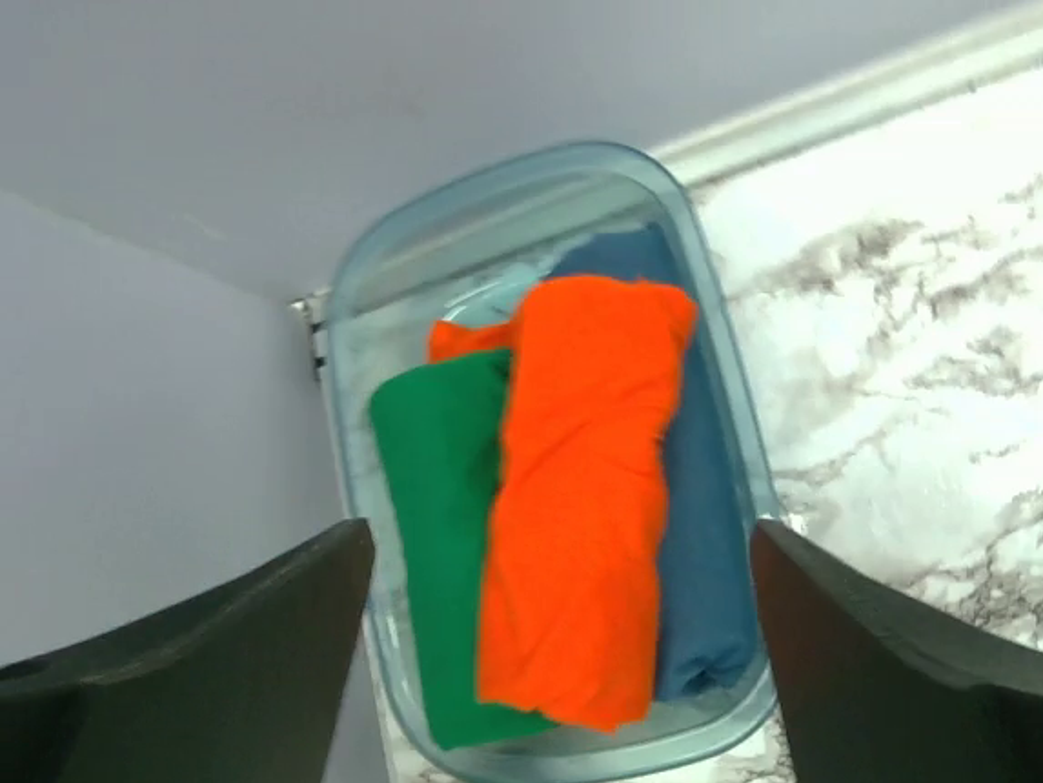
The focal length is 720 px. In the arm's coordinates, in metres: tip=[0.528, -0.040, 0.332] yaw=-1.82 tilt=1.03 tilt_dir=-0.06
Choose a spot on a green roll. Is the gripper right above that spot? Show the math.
Green roll: at (434, 414)
Where the gripper would land: (718, 537)
Error right in the picture ≈ -0.154 m
Error up in the picture ≈ 0.070 m
Picture right, in the arm's axes = (cos(yaw), sin(yaw)) = (cos(-1.82), sin(-1.82)) = (-0.247, -0.969)
Picture up, in the arm's axes = (-sin(yaw), cos(yaw)) = (0.969, -0.247)
Move = error right × picture right + error up × picture up = -0.154 × (-0.247, -0.969) + 0.070 × (0.969, -0.247) = (0.106, 0.132) m
New position = tip + move = (0.528, -0.040) + (0.106, 0.132) = (0.634, 0.092) m
Length of the move = √(0.106² + 0.132²) = 0.169 m
Lined up (within 0.02 m)? 0.169 ≥ 0.02, so no
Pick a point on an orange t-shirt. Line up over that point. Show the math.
Orange t-shirt: at (568, 636)
Where the gripper would land: (718, 537)
Error right in the picture ≈ -0.068 m
Error up in the picture ≈ -0.049 m
Picture right, in the arm's axes = (cos(yaw), sin(yaw)) = (cos(-1.82), sin(-1.82)) = (-0.247, -0.969)
Picture up, in the arm's axes = (-sin(yaw), cos(yaw)) = (0.969, -0.247)
Move = error right × picture right + error up × picture up = -0.068 × (-0.247, -0.969) + (-0.049) × (0.969, -0.247) = (-0.031, 0.078) m
New position = tip + move = (0.528, -0.040) + (-0.031, 0.078) = (0.497, 0.038) m
Length of the move = √((-0.031)² + 0.078²) = 0.084 m
Lined up to begin with (within 0.02 m)? 0.084 ≥ 0.02, so no
